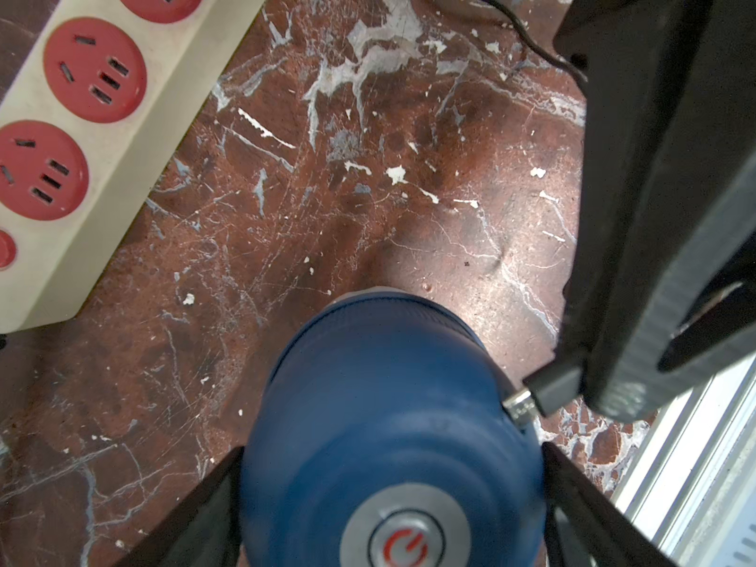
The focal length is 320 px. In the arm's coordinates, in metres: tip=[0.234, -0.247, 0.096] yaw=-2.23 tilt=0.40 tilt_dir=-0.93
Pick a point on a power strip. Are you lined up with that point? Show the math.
Power strip: at (23, 258)
Going straight down, the gripper lands at: (388, 461)
Gap right in the picture ≈ -0.145 m
Gap up in the picture ≈ 0.057 m
Picture right, in the arm's axes = (cos(yaw), sin(yaw)) = (cos(-2.23), sin(-2.23)) = (-0.612, -0.790)
Picture up, in the arm's axes = (-sin(yaw), cos(yaw)) = (0.790, -0.612)
Move = gap right × picture right + gap up × picture up = -0.145 × (-0.612, -0.790) + 0.057 × (0.790, -0.612) = (0.134, 0.080) m
Goal = tip + move = (0.234, -0.247) + (0.134, 0.080) = (0.368, -0.167) m
Length of the move = √(0.134² + 0.080²) = 0.156 m
Lined up (within 0.02 m)? 0.156 ≥ 0.02, so no
